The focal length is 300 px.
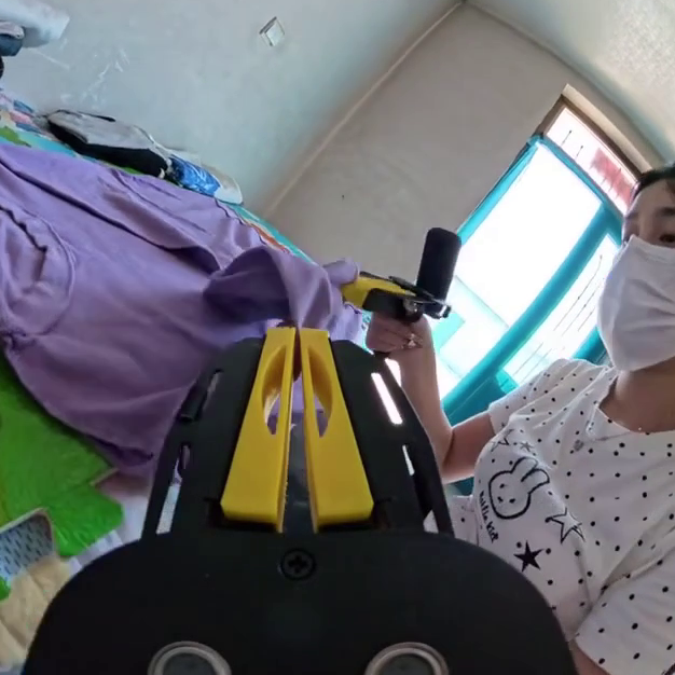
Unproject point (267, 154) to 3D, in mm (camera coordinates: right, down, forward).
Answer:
(-416, -1144, 1658)

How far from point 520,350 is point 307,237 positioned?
1.92m

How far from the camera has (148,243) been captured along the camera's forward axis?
0.37 meters

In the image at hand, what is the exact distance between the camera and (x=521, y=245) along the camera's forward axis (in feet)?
7.05

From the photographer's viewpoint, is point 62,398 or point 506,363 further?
point 506,363

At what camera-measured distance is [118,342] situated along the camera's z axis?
207 mm

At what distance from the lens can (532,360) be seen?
7.419 ft

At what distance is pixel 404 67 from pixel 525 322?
224.8 cm

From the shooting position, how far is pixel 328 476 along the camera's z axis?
7.0 cm

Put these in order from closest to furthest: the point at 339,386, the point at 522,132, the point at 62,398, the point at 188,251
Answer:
the point at 339,386 < the point at 62,398 < the point at 188,251 < the point at 522,132

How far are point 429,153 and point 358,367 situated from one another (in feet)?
7.96

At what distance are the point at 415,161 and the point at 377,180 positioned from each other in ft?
1.08

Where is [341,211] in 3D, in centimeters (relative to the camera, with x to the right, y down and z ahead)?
(4.0, -93.4, 215.1)

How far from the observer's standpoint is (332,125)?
193.8 centimetres

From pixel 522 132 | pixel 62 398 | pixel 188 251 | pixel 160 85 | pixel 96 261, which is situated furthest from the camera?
pixel 522 132

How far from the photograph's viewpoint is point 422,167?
2.00 metres

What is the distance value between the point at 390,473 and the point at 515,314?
2.67 m

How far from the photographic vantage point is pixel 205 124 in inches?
43.50

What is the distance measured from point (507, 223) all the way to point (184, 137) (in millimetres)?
2304

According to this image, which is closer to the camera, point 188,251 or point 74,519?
point 74,519

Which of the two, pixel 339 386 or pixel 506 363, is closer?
pixel 339 386

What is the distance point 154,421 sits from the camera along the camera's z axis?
186 mm

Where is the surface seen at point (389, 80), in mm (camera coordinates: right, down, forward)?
(472, -2029, 1884)
